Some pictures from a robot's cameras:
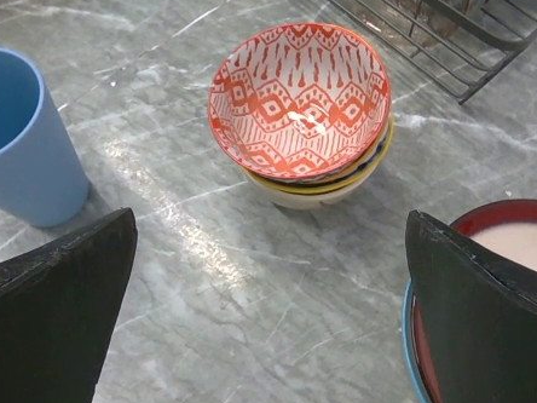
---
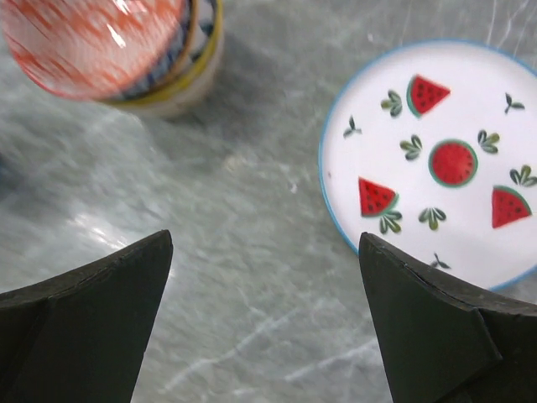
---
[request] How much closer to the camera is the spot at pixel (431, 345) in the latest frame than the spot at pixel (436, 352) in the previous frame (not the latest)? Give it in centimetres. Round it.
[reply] 4 centimetres
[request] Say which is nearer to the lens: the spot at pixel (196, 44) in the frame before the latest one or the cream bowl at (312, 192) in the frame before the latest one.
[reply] the cream bowl at (312, 192) in the frame before the latest one
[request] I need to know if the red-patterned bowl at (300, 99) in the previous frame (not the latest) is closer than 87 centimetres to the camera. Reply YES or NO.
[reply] YES
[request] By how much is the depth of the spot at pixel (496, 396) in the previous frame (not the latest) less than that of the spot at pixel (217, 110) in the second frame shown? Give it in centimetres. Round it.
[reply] 21 centimetres
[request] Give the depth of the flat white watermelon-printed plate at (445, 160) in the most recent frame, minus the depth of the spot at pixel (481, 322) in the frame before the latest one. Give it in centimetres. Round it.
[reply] 19 centimetres
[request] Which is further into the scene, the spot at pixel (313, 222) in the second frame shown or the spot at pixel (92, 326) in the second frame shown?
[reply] the spot at pixel (313, 222) in the second frame shown
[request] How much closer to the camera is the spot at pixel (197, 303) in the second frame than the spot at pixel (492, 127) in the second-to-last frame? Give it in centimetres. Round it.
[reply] 15 centimetres
